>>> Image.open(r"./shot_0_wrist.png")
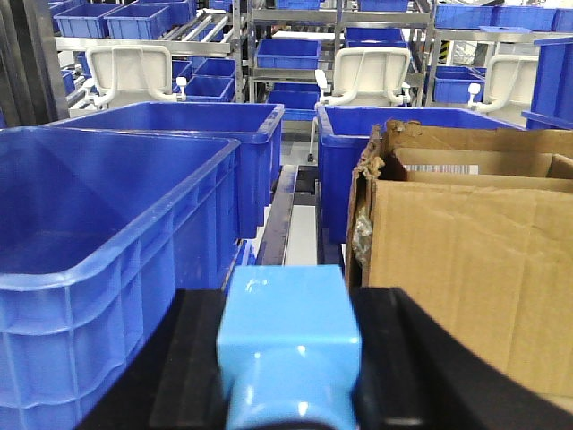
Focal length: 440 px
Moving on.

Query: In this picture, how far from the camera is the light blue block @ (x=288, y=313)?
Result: 3.7 inches
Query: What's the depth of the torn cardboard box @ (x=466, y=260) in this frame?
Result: 12.7 inches
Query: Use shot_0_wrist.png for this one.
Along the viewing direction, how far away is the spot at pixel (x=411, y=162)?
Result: 21.6 inches
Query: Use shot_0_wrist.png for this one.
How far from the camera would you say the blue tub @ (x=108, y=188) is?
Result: 25.1 inches
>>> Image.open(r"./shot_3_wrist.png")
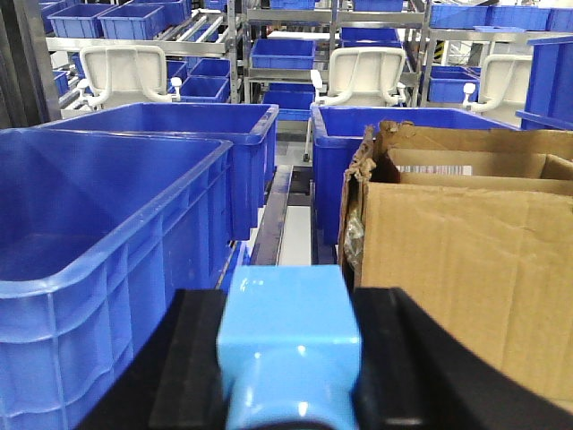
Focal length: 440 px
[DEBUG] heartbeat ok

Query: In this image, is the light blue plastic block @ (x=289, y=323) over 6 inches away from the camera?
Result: no
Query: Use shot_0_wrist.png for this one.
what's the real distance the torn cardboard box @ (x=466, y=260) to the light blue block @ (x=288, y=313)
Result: 10.4 inches
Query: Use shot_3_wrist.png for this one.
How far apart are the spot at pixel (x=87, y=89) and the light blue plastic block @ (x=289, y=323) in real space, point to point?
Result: 106.7 inches
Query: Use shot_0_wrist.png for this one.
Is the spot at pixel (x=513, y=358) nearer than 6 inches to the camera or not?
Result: no
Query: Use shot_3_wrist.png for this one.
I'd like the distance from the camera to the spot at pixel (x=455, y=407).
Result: 2.8 inches
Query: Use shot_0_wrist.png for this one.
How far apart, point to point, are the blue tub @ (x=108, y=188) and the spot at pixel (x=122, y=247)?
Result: 16.3 inches
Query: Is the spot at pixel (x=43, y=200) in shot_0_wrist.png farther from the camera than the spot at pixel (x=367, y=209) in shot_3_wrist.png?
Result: yes
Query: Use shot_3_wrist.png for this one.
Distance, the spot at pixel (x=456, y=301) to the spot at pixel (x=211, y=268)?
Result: 11.7 inches
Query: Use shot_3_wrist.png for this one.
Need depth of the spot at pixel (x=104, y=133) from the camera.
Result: 23.9 inches
